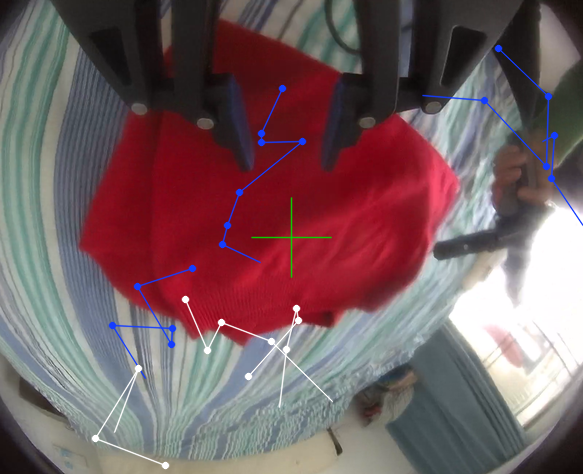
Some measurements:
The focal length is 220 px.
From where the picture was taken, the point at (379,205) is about 19 cm away.
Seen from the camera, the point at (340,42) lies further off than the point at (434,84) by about 6 cm.
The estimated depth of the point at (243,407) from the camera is 51 cm.
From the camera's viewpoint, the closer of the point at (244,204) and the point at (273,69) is the point at (273,69).
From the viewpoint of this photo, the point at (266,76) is 11 cm away.
